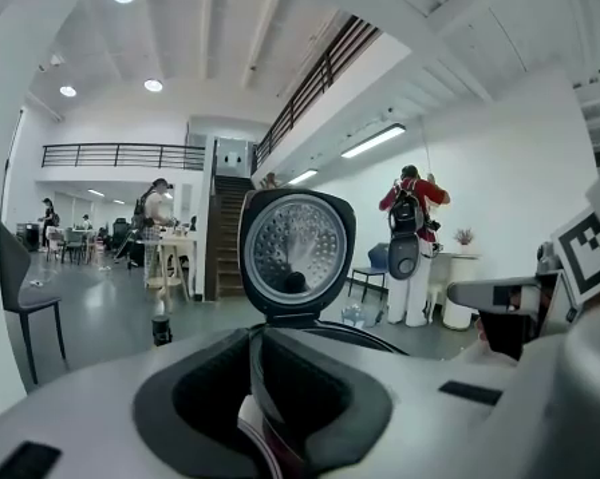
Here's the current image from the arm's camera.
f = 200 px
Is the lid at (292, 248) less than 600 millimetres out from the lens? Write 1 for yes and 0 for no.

1

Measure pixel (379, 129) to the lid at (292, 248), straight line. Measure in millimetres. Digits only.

3156

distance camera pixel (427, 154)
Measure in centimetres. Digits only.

252.6

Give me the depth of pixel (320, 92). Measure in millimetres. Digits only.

2679

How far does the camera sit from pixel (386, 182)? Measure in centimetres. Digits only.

315.9

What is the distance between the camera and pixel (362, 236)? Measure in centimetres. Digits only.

358.9

